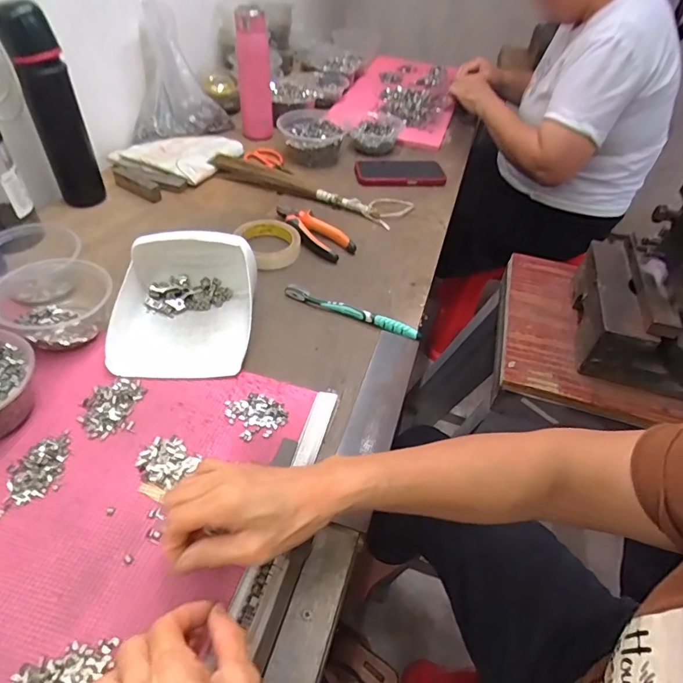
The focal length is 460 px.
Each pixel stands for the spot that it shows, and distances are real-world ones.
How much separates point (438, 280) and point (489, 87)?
1.705 ft

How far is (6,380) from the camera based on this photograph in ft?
1.374

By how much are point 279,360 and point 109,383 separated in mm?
180

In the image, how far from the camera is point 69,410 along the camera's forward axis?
45.9cm

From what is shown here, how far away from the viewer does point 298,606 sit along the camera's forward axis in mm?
366

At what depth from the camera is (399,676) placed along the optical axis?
35.66 inches

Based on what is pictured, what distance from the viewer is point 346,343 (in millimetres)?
563

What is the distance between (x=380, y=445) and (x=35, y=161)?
2.245 feet

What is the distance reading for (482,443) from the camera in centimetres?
39.0

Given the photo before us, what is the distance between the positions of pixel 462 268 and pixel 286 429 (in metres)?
0.942

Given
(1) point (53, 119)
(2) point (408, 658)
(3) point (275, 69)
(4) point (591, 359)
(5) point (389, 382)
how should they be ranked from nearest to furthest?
(5) point (389, 382)
(4) point (591, 359)
(1) point (53, 119)
(2) point (408, 658)
(3) point (275, 69)

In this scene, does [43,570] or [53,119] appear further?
[53,119]

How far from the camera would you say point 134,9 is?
817 mm

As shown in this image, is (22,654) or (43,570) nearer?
(22,654)

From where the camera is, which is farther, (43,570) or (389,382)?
(389,382)

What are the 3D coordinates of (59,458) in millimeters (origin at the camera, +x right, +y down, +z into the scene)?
(-258, 107, 421)

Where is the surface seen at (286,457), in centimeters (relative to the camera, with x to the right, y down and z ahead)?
(-5.2, 11.1, 44.0)

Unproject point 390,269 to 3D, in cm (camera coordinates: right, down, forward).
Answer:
(7.3, -10.7, 68.0)

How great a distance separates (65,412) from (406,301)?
42.0cm

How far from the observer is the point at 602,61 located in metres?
0.894

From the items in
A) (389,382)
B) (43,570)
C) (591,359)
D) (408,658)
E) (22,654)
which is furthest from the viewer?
(408,658)

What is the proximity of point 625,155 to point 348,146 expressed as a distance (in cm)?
60.5

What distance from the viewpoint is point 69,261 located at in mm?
536
